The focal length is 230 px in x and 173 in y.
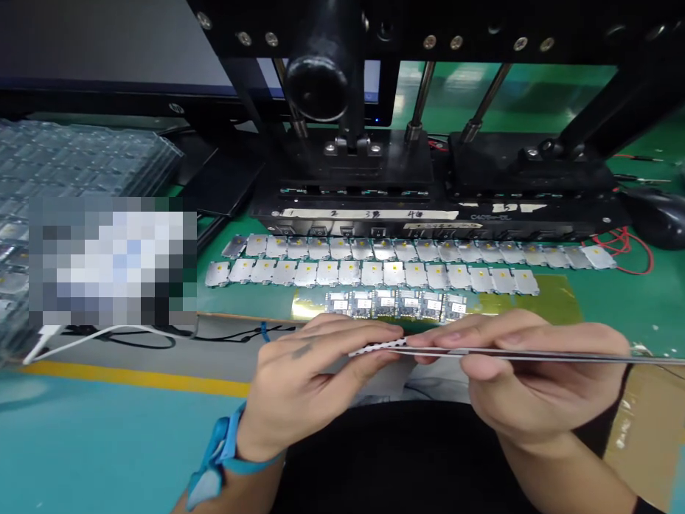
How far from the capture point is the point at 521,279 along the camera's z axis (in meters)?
0.219

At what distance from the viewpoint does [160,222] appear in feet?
0.894

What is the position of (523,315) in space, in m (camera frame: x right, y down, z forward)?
(0.094, 0.040, 0.110)

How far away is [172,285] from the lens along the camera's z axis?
0.283m

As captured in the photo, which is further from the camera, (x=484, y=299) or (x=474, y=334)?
(x=484, y=299)

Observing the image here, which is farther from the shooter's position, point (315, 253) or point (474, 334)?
point (315, 253)

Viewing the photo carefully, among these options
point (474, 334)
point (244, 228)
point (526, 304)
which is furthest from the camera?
point (244, 228)

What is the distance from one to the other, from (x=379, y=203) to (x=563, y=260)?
216 mm

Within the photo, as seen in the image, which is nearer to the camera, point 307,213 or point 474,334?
point 474,334

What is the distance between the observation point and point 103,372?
976 millimetres

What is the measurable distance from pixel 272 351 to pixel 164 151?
1.103 feet

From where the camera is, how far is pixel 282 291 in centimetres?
24.2

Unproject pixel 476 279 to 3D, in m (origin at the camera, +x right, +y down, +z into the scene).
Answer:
(0.139, 0.030, 0.224)

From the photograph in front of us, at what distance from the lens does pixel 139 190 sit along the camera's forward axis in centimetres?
28.7

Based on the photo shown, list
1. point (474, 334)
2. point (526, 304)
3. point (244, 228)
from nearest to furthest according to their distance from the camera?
point (474, 334) → point (526, 304) → point (244, 228)

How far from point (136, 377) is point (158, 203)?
1.022 m

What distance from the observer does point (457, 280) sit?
0.225 meters

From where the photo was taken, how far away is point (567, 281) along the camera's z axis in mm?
215

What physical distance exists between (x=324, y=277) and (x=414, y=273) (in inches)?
3.69

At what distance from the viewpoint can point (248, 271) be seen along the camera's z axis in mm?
252

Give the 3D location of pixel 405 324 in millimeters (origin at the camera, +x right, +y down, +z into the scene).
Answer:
(59, 83, 209)

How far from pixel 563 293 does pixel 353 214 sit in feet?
0.774

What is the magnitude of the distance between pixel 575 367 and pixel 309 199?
0.774ft
